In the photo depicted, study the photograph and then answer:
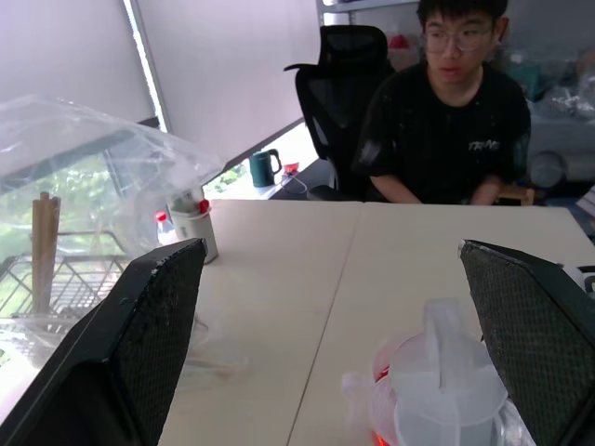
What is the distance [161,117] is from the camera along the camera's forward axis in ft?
3.544

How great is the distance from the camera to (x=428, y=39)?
84.4 cm

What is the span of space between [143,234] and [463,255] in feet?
1.132

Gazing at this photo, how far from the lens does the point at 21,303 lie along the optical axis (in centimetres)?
35.4

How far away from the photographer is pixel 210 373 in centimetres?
42.4

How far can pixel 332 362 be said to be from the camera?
42.7 centimetres

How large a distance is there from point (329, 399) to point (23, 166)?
1.258ft

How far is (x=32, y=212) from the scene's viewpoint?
1.140 feet

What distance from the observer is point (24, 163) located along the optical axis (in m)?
0.346

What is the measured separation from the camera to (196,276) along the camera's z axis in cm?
9.6

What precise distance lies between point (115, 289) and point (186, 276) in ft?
0.063

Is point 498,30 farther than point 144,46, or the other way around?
point 144,46

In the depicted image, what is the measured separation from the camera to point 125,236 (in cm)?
36.4

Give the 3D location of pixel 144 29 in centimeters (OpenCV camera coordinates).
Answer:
(-42.1, -54.1, 99.1)

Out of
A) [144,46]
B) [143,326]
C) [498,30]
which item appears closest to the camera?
[143,326]

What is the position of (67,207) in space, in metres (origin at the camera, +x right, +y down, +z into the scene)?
(-0.224, -0.018, 0.352)

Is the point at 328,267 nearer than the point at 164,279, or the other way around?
the point at 164,279

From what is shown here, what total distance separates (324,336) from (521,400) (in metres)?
0.403

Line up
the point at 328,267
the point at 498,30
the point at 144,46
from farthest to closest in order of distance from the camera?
1. the point at 144,46
2. the point at 498,30
3. the point at 328,267

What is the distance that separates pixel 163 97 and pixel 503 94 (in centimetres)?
92.8

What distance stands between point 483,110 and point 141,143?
2.815 ft

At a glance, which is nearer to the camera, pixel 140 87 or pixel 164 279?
pixel 164 279

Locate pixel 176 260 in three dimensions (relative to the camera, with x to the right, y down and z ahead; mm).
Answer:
(-27, 8, 81)
